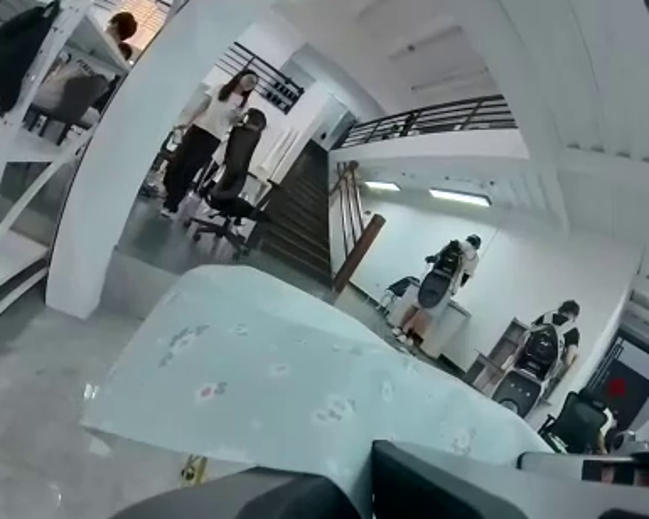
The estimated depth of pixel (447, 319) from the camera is 2.98 metres.
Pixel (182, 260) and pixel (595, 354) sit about 4.32 metres from each other.
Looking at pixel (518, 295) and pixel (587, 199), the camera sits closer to pixel (587, 199).
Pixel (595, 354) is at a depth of 1.93 metres.
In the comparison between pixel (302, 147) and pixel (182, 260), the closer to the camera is pixel (182, 260).
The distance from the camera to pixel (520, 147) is 2.30 metres.
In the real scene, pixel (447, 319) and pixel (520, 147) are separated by 2.23 metres, point to point.
